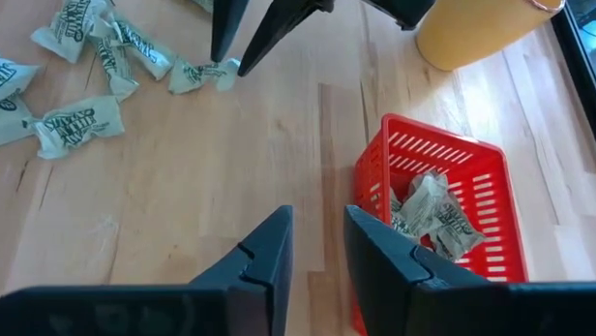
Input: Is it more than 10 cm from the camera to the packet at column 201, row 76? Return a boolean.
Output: True
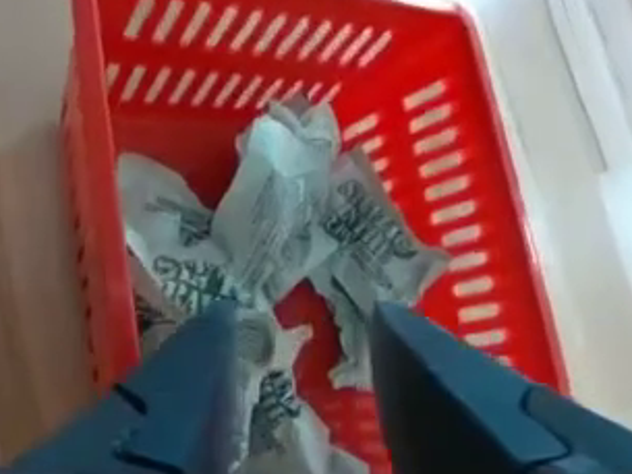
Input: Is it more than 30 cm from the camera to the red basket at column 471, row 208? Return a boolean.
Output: False
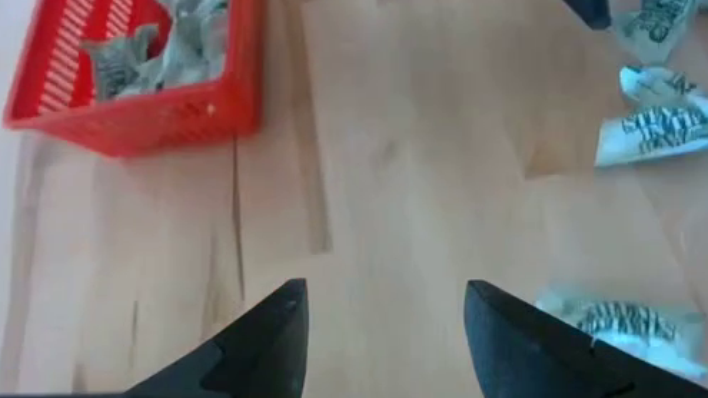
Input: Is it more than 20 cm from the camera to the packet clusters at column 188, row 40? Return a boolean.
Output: True
